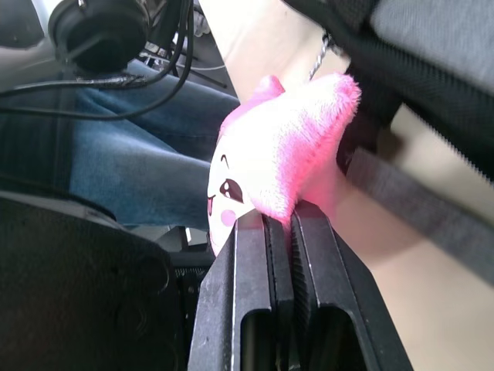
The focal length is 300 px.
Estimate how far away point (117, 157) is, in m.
0.514
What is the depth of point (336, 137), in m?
0.088
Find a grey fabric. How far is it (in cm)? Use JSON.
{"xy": [464, 236], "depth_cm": 12.3}
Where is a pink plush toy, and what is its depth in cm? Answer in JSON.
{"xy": [279, 141], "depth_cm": 8.5}
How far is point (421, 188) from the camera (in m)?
0.136
